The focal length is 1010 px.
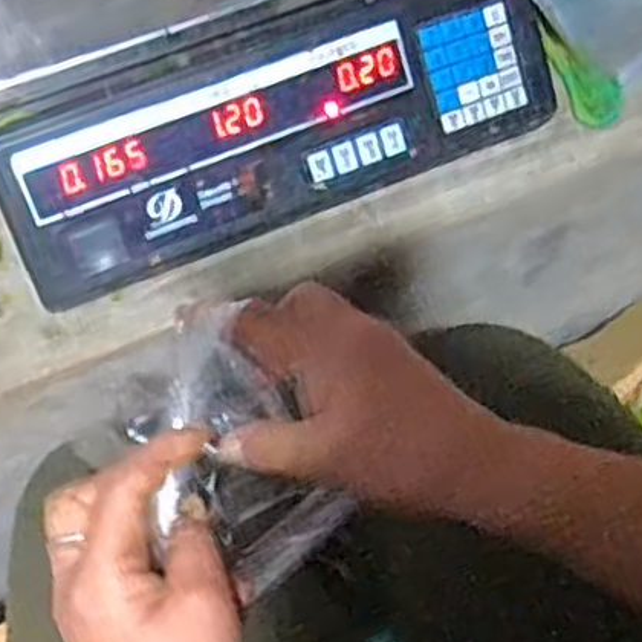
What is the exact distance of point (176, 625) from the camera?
345 millimetres

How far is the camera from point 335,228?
24.65 inches

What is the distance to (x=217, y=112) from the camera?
57.7 centimetres

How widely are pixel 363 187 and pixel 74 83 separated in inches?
7.11

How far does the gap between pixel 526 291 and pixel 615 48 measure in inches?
7.58

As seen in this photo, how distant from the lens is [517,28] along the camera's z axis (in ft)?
2.004

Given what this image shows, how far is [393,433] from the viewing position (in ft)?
1.273

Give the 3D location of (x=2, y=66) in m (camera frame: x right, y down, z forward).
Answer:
(-0.175, -0.139, 0.545)

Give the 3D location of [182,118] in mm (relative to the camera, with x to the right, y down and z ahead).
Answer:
(-79, -116, 572)

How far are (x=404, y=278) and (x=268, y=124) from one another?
144 mm

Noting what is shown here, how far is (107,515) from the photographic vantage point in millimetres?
350

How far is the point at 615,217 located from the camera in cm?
74.0

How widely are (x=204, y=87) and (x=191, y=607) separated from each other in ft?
1.056

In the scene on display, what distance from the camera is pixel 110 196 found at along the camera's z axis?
571 mm

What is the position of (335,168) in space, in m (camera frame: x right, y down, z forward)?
(0.008, -0.092, 0.606)

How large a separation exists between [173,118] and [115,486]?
278mm

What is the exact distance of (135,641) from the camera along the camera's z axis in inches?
13.34

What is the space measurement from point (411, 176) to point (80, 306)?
0.712 feet
